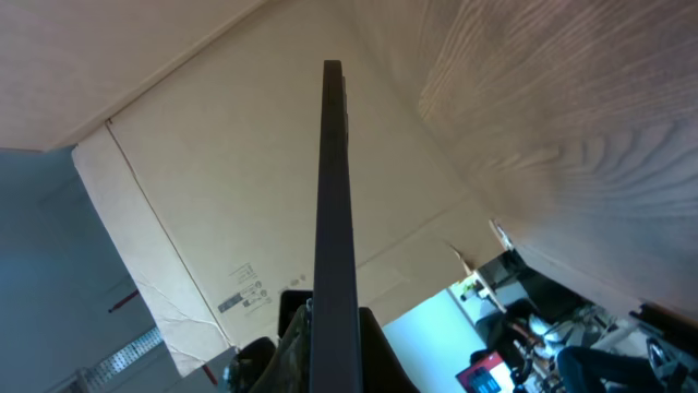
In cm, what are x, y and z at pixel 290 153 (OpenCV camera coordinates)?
(-12.8, -9.6, 82.9)

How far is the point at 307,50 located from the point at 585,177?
2.191 feet

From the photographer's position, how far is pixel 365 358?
65mm

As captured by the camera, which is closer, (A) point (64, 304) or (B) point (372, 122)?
(B) point (372, 122)

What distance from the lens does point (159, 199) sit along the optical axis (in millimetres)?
845

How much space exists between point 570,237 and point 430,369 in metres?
3.42

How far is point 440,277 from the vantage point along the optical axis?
0.83 metres

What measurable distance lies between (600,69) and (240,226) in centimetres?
75.5

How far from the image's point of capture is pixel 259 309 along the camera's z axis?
0.84 metres

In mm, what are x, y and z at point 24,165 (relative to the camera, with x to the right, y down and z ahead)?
(-1973, -180, 2154)

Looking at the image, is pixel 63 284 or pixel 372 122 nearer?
pixel 372 122

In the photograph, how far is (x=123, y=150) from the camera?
848mm

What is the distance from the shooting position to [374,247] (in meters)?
0.84

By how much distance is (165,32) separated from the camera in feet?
2.23

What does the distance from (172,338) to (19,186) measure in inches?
84.70

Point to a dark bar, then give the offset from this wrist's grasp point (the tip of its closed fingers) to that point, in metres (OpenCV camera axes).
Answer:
(332, 187), offset (-0.003, -0.037, -0.003)

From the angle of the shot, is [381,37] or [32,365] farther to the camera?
[32,365]

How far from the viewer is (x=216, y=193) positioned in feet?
2.75
